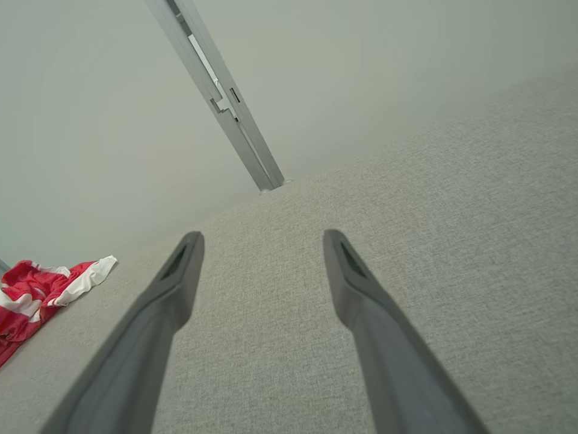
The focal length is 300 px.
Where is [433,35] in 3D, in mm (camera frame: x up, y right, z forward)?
(367, 291, 626)

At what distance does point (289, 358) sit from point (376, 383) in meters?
0.174

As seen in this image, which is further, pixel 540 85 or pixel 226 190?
pixel 226 190

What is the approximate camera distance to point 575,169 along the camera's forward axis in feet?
0.850

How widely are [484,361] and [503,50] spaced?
708mm

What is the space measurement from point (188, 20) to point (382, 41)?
401 millimetres

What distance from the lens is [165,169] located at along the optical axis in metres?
0.765

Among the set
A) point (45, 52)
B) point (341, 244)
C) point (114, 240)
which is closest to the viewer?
point (341, 244)

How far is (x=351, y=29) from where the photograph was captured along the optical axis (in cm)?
61.5

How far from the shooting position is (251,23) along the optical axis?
23.59 inches

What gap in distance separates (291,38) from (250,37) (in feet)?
0.280

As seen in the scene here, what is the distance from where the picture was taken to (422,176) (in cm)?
33.3

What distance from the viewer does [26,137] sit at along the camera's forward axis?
2.301 ft

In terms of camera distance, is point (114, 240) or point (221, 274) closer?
point (221, 274)

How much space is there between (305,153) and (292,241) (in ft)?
1.526

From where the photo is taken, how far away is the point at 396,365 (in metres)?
0.067

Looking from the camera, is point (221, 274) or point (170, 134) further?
point (170, 134)

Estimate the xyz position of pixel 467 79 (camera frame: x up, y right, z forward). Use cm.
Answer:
(29.5, 38.0, 67.3)

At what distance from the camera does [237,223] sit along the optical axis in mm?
431

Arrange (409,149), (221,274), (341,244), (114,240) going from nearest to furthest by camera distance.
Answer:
(341,244)
(221,274)
(409,149)
(114,240)

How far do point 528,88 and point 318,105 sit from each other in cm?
38.5

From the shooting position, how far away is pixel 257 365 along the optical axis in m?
0.233

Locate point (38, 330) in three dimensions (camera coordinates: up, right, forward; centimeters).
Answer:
(-19.5, -42.6, 45.5)
